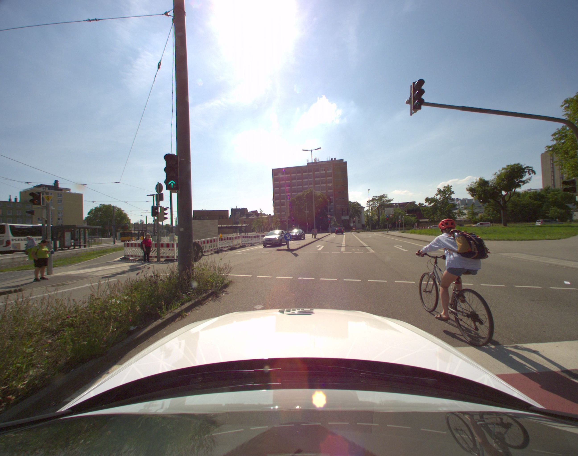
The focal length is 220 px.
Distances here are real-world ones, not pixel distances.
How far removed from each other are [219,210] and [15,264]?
147 ft

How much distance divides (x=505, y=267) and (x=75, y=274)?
16.9 m

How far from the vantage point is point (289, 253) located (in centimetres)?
1315

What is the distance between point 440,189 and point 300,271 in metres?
90.9

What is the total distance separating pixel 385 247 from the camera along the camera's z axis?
51.6ft

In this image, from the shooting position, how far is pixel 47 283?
7665mm

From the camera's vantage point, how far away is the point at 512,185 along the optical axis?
36133 mm

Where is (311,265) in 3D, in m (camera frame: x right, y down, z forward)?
(0.78, 1.59, 9.03)

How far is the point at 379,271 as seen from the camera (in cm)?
754

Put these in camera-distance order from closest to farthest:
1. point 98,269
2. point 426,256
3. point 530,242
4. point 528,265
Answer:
point 426,256 < point 528,265 < point 98,269 < point 530,242

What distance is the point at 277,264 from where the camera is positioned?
9.57m

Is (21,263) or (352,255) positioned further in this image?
(21,263)

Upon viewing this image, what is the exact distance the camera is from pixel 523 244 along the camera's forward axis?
13834 mm

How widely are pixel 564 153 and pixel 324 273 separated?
117ft

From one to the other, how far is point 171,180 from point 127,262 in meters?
10.2

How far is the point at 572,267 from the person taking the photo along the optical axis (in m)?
7.52

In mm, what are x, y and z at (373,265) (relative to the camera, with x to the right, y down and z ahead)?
(3202, 1534, 8617)

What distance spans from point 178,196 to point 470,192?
53.3 metres

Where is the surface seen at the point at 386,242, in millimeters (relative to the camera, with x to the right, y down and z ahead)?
(9081, 1486, 21126)

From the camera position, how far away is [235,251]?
54.1ft

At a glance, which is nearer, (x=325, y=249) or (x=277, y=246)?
(x=325, y=249)

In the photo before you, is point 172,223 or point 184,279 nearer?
point 184,279

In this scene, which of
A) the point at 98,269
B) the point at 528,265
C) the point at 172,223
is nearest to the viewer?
the point at 528,265
